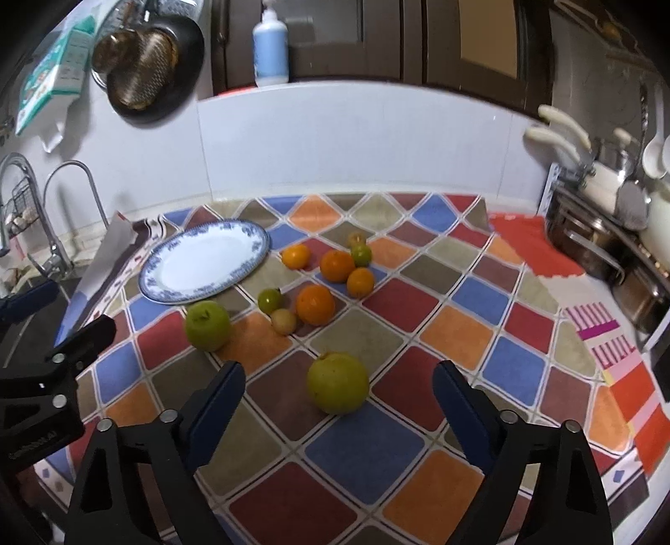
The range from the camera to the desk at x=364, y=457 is 16.4 centimetres.
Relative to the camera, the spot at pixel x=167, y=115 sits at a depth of 31.5 centimetres.
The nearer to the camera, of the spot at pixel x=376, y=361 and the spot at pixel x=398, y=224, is the spot at pixel x=376, y=361.
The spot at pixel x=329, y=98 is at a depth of 34.0 centimetres.
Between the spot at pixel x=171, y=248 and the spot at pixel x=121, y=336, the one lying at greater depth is the spot at pixel x=171, y=248.
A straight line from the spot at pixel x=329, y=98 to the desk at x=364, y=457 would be 47.3 centimetres long.
